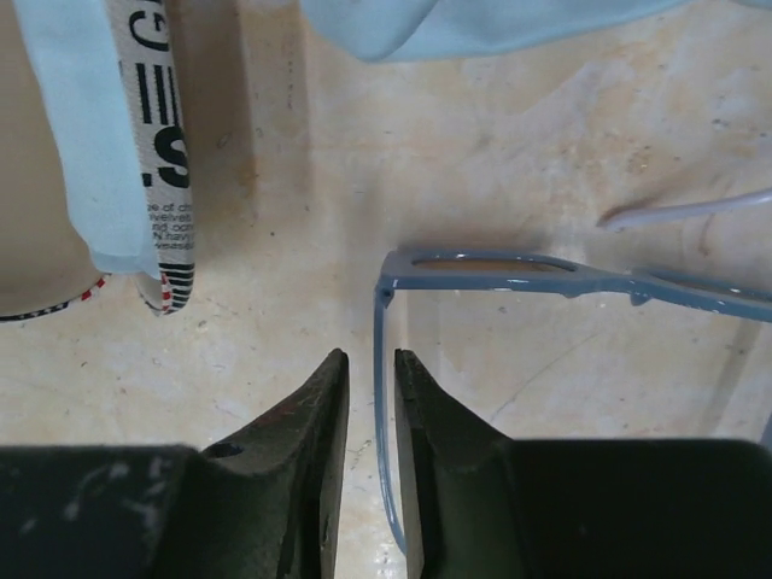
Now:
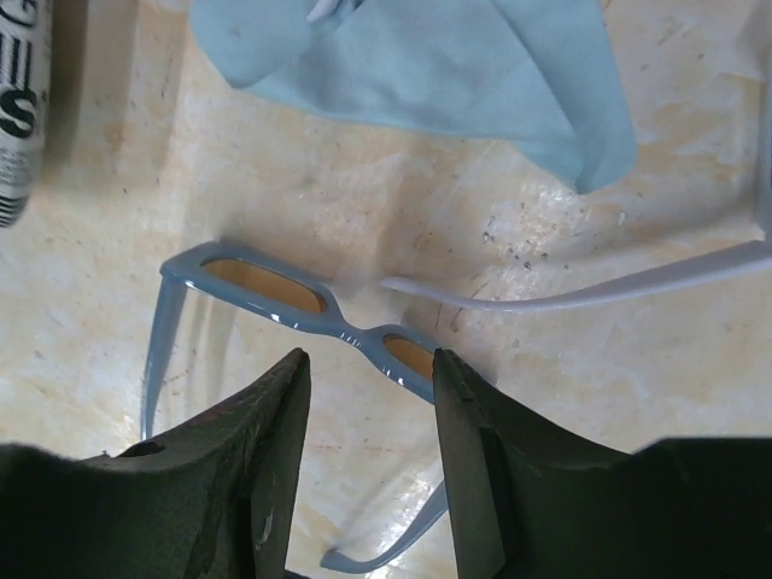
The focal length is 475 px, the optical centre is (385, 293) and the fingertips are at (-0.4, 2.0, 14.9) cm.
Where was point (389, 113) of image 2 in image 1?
[571, 16]
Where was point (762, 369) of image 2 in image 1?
out of view
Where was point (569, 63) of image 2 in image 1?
out of view
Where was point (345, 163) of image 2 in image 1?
[522, 102]
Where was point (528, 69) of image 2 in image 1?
out of view
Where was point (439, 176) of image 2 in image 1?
[641, 74]
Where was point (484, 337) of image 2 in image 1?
[746, 246]
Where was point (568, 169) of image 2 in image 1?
out of view
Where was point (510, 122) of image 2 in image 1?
out of view
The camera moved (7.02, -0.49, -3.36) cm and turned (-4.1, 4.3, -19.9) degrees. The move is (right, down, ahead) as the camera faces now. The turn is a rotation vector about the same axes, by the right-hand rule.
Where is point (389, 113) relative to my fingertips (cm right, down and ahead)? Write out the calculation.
In image 1: (571, 16)
Lens distortion: small
With the camera's turn undone = (571, 16) rotated by (4.1, -4.3, 19.9) degrees = (626, 55)
Disparity in x = 626 - 389 = 237 px
Pixels from centre = 626 - 385 = 241 px
Depth = (focal length * move right - pixels from centre * move ahead) / disparity = (475 * 7.02 - 241 * (-3.36)) / 237 = (3334.5 - (-809.76)) / 237 = 4144.26 / 237 = 17.5 cm
Right of the camera = (x - centre x) * depth / focal length = (389 - 385) * 17.5 / 475 = 0.1 cm
Down from the camera = (y - centre y) * depth / focal length = (113 - 293) * 17.5 / 475 = -6.6 cm
From the fingertips = (right, down, depth) - fingertips = (0.1, -6.6, 17.5) - (-0.4, 2.0, 14.9) = (0.5, -8.6, 2.6) cm
Between the fingers? no
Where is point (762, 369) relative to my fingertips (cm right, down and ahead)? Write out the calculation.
In image 1: out of view, so can't triangulate
Depth ≈ 19.6 cm
Right of the camera ≈ 15.8 cm
Down from the camera ≈ 3.2 cm
From the fingertips = (right, down, depth) - fingertips = (15.8, 3.2, 19.6) - (-0.4, 2.0, 14.9) = (16.2, 1.2, 4.7) cm
Between the fingers? no
